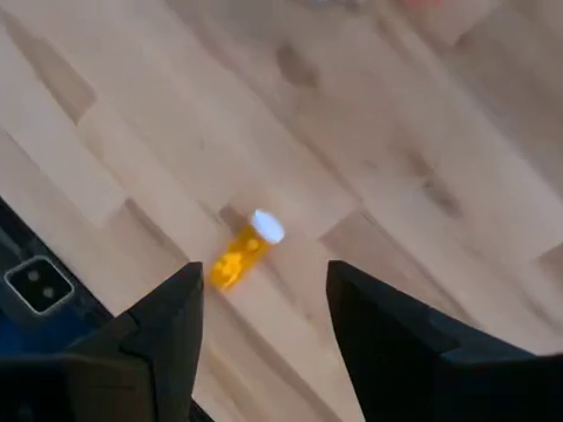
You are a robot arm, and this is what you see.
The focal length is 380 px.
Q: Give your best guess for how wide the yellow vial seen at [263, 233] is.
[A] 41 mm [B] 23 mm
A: [B] 23 mm
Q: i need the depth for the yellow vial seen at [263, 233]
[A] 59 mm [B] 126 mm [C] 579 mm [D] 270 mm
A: [D] 270 mm
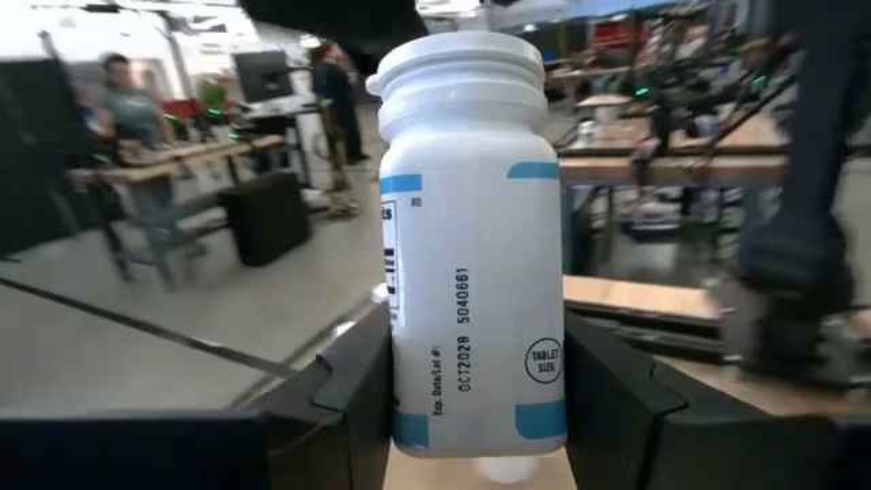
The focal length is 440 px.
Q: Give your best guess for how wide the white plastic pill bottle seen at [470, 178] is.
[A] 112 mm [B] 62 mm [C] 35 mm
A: [C] 35 mm
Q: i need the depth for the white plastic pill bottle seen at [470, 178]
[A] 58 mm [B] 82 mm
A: [B] 82 mm
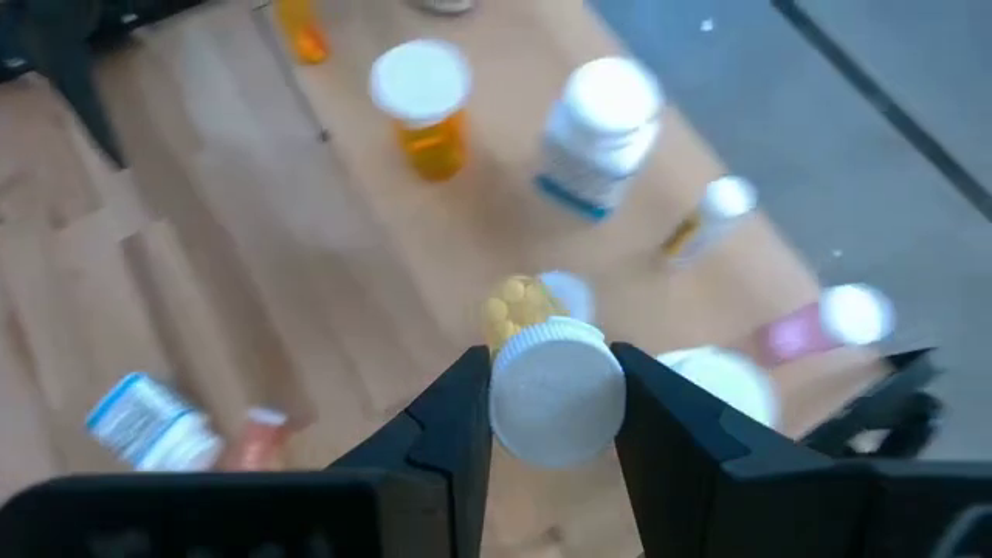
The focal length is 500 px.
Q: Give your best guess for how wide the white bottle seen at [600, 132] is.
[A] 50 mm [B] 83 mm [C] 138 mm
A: [A] 50 mm
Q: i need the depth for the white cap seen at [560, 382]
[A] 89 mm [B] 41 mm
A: [A] 89 mm
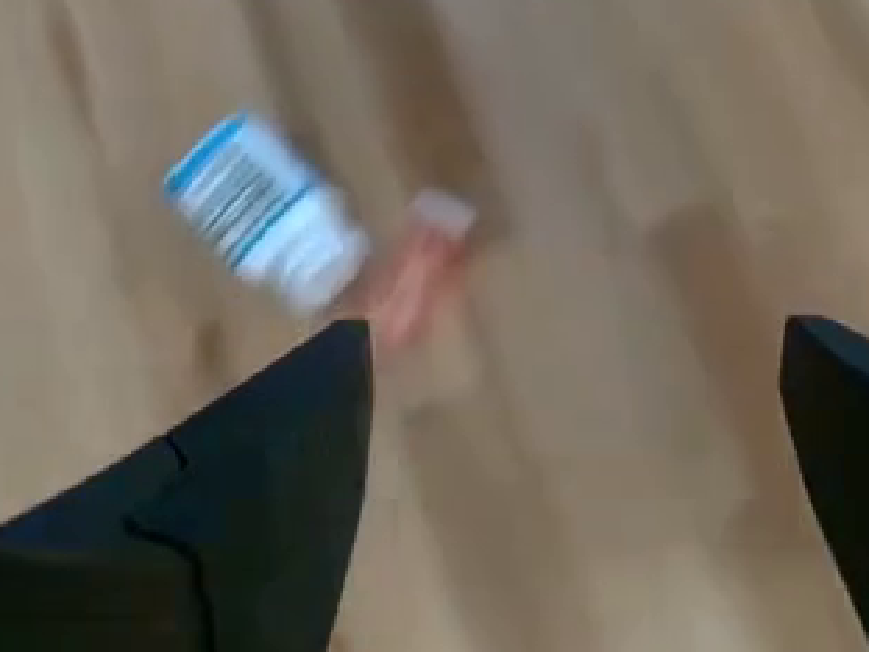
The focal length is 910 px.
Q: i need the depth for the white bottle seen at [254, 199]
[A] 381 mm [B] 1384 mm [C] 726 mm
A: [A] 381 mm
